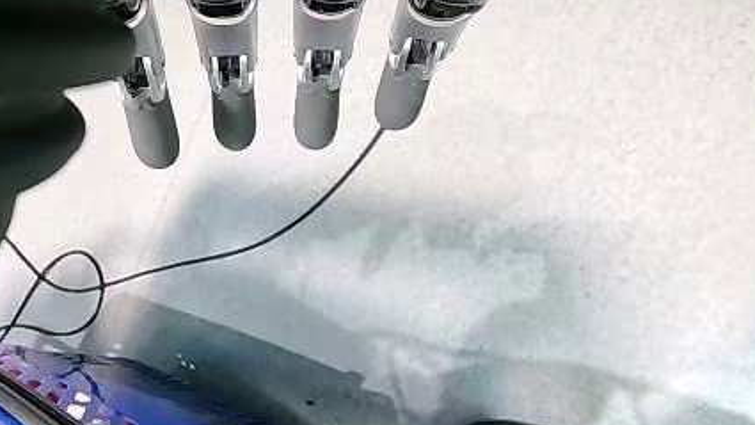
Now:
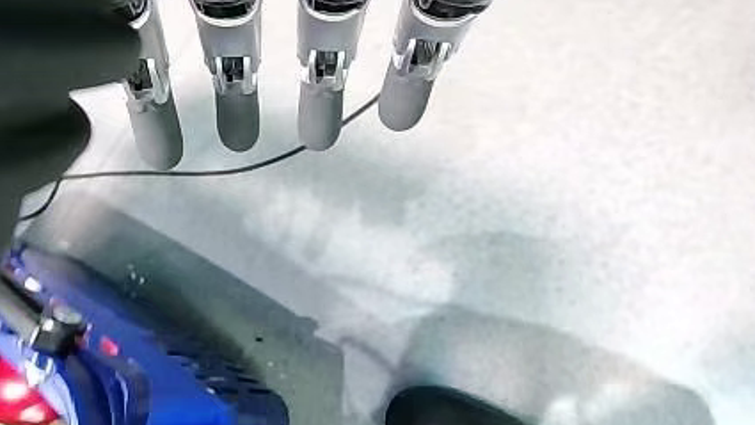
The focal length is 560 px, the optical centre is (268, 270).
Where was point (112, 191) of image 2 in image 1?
[151, 287]
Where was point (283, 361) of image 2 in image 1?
[337, 420]
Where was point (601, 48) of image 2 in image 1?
[566, 59]
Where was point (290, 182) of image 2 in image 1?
[310, 243]
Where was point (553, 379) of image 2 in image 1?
[604, 388]
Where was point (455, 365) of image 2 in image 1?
[504, 393]
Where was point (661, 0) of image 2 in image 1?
[612, 1]
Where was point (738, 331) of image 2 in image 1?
out of view
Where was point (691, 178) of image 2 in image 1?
[689, 159]
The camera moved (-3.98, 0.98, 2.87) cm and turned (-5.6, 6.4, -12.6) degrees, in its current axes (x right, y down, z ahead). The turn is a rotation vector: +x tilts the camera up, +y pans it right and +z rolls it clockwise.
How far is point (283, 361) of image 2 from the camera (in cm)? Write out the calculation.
Match in image 1: (337, 420)
Lens distortion: small
Corrected for the turn = (337, 420) rotated by (5.6, -6.4, 12.6) degrees = (246, 367)
Shift in x = 246 − 283 = -37 px
Pixels from centre = 246 − 268 = -22 px
Depth = (focal length × move right − pixels from centre × move ahead) ÷ shift = (560 × (-3.98) − (-22) × 2.87) ÷ (-37) = (-2228.8 − (-63.14)) ÷ (-37) = -2165.66 ÷ (-37) = 58.5 cm
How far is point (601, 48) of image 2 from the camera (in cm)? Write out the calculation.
Match in image 1: (566, 59)
Lens distortion: small
Corrected for the turn = (566, 59) rotated by (5.6, -6.4, 12.6) degrees = (542, 72)
Shift in x = 542 − 601 = -59 px
Pixels from centre = 542 − 268 = 274 px
Depth = (focal length × move right − pixels from centre × move ahead) ÷ shift = (560 × (-3.98) − 274 × 2.87) ÷ (-59) = (-2228.8 − 786.38) ÷ (-59) = -3015.18 ÷ (-59) = 51.1 cm
